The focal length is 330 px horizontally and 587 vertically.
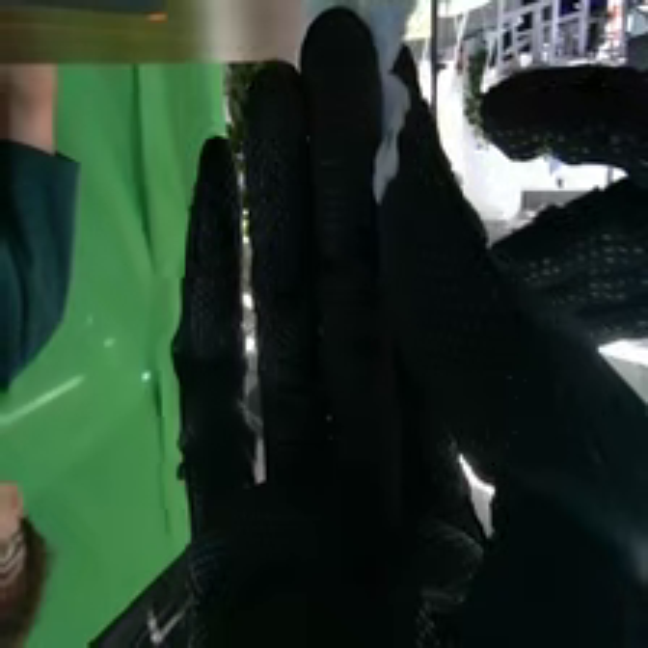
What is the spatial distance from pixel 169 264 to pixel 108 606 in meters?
0.777

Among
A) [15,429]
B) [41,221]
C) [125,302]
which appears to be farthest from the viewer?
[125,302]

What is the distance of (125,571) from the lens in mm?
1289

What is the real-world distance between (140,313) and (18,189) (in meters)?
0.619

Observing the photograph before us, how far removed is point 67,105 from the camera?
0.970 metres

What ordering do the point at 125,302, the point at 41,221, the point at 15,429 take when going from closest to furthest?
the point at 41,221
the point at 15,429
the point at 125,302

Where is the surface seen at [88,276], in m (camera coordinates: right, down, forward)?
(-0.795, -0.086, 1.078)

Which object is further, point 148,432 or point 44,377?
point 148,432

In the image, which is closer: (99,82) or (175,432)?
(99,82)

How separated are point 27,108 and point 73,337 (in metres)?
0.568

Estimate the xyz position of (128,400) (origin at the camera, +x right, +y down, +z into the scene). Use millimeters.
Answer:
(-753, 168, 1233)

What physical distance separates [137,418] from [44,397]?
29.4 centimetres

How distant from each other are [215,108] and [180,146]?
186 mm

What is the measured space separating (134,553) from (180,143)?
3.097ft

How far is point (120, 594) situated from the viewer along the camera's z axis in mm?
1280

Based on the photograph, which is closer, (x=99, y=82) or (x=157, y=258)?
(x=99, y=82)

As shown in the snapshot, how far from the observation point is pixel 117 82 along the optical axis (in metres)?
1.066

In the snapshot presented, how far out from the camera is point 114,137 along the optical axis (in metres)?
1.079

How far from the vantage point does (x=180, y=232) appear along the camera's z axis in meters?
1.302

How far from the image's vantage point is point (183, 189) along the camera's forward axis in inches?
50.95

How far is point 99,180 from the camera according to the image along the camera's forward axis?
106.5 cm

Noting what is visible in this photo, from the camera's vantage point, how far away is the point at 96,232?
107.8 centimetres

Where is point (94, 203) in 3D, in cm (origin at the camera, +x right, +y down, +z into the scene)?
(-76.3, -21.8, 106.1)
